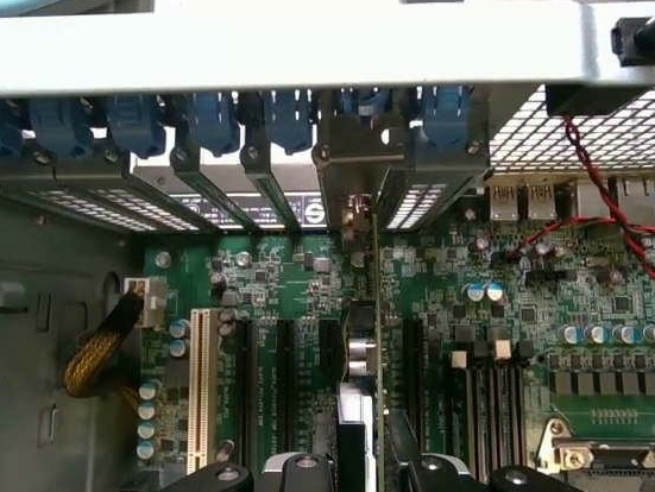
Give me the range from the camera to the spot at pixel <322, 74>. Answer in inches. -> 3.5 in
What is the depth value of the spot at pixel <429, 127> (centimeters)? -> 11.9 cm
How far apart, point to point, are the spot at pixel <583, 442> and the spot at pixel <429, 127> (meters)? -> 0.184 m
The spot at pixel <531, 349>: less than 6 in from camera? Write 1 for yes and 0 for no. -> 0
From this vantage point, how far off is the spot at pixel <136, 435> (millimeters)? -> 229 mm
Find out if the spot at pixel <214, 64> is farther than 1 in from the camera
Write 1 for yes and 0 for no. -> 1
